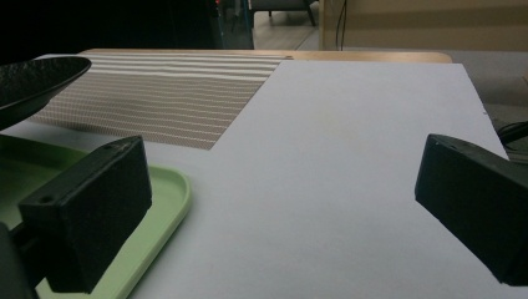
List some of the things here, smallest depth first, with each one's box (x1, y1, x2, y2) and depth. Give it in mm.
1. green plastic tray: [0, 135, 191, 299]; 262 mm
2. black bowl: [0, 56, 91, 130]; 275 mm
3. striped woven placemat: [29, 52, 288, 150]; 341 mm
4. dark chair: [0, 0, 220, 65]; 1031 mm

